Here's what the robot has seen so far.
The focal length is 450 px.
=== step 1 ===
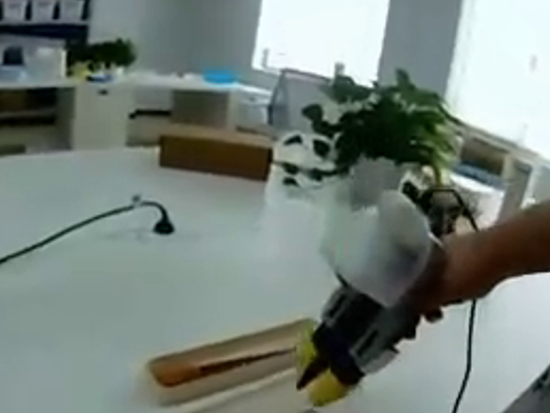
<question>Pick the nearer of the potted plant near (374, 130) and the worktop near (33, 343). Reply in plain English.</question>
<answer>The worktop is nearer the lens.</answer>
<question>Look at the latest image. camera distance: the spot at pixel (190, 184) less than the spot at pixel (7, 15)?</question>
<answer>Yes</answer>
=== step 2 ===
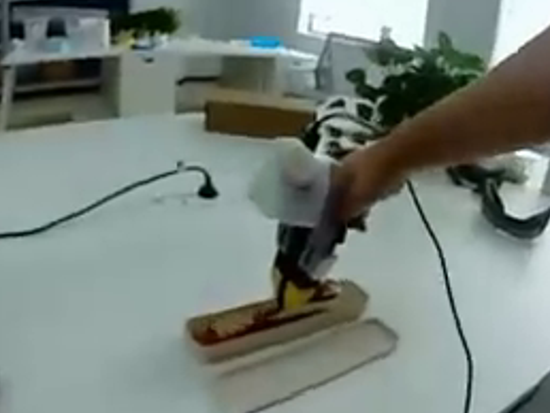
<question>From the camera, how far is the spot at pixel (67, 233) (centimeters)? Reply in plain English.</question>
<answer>Approximately 65 cm.</answer>
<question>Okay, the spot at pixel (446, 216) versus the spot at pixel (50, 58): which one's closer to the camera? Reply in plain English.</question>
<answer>Pretty sure it's the spot at pixel (446, 216).</answer>
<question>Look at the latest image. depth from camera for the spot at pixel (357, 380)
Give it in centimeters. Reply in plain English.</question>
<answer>That's 45 cm.</answer>
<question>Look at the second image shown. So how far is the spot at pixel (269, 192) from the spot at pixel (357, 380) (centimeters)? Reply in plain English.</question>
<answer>Best guess: 22 cm.</answer>
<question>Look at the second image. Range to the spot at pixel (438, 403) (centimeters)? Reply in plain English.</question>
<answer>Roughly 43 cm from the viewpoint.</answer>
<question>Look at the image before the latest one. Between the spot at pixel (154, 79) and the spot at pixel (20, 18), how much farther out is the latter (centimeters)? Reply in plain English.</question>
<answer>It's 107 cm farther away.</answer>
